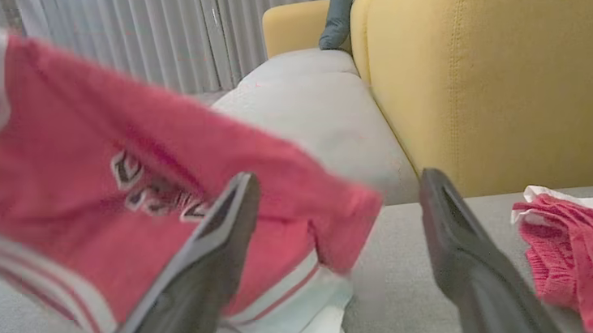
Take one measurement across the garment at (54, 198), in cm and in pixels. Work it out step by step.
Physical size ≈ 14.5 cm
Endpoints: (17, 287), (109, 69)
Size in pixels = √((109 - 17)² + (287 - 69)²) = 237 px
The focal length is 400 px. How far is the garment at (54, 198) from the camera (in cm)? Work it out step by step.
Distance from the camera = focal length × physical size / size in pixels = 400 × 14.5 / 237 = 24.5 cm
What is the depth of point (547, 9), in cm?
49.9
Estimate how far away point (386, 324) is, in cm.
28.1
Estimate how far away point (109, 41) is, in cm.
369.5
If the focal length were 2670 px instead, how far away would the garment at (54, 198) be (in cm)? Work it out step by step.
Distance from the camera = focal length × physical size / size in pixels = 2670 × 14.5 / 237 = 163.4 cm
